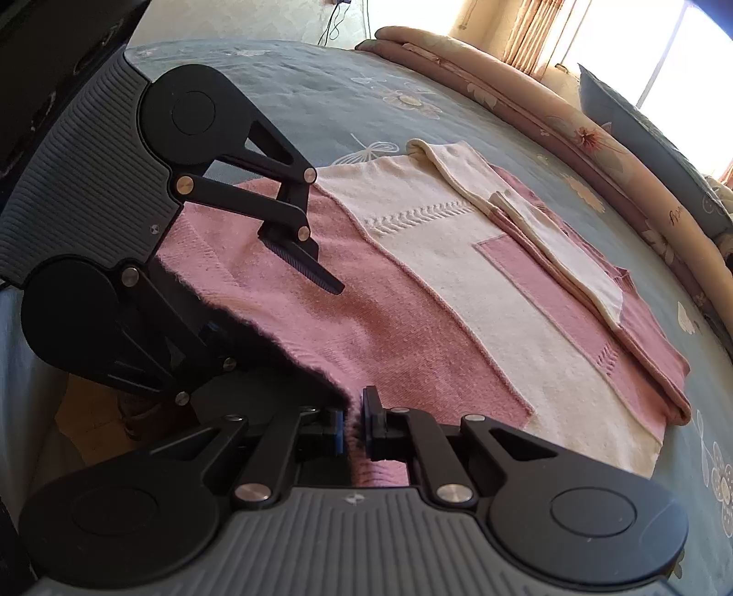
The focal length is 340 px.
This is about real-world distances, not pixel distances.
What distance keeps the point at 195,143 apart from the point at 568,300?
353 millimetres

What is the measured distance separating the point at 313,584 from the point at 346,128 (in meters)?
0.485

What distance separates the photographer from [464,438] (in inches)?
3.41

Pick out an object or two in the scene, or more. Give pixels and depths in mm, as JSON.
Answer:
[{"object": "bed", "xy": [321, 92], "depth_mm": 526}, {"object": "sweater", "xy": [458, 284], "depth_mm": 265}]

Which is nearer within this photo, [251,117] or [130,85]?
[130,85]

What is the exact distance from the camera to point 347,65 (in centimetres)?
76.2

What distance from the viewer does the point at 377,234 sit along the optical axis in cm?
28.2

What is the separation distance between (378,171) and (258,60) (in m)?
0.592

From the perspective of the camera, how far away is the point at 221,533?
0.044 m

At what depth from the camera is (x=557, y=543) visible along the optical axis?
38 mm

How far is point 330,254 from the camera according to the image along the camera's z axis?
0.250 meters

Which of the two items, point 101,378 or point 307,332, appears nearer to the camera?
point 101,378

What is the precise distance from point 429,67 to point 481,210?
3.379 ft

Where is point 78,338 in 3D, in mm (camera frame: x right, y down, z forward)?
(-102, 9, 95)

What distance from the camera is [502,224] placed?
1.181ft

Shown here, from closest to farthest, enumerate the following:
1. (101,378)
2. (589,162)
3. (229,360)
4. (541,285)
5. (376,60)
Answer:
(101,378)
(229,360)
(541,285)
(589,162)
(376,60)

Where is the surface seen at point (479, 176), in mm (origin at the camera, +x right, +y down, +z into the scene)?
(180, -199, 440)

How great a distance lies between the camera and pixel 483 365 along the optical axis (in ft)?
0.720
